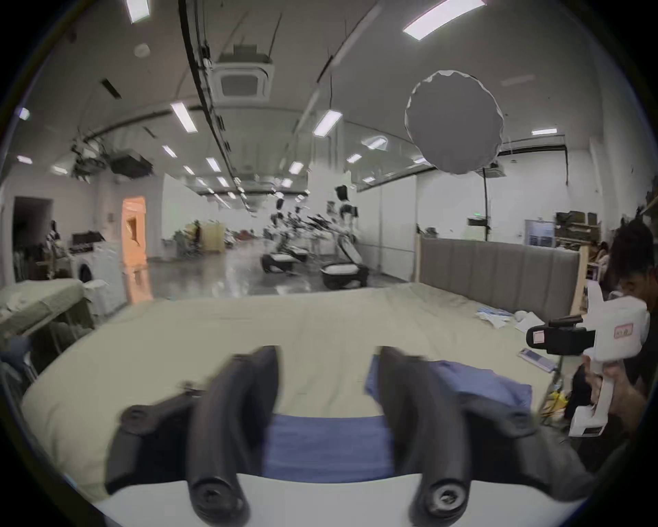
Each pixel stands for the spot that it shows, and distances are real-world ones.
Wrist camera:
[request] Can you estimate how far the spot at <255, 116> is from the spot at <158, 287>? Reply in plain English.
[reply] About 6.22 m apart.
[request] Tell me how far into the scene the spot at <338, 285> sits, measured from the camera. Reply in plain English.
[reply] About 2.83 m.
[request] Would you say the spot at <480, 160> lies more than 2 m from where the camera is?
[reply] nope
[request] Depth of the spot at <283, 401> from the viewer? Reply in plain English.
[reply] 0.35 m from the camera.
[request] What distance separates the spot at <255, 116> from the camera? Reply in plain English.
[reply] 5.25 m from the camera.
